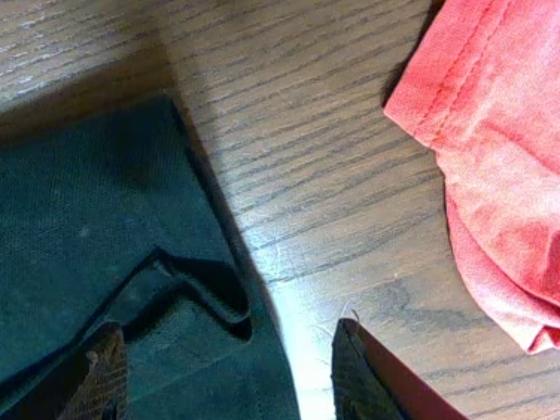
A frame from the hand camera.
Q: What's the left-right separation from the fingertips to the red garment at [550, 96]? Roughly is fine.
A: right: 11 centimeters
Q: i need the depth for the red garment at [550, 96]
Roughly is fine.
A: 16 centimeters
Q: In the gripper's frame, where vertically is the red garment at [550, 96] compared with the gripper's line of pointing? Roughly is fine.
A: up: 3 centimeters
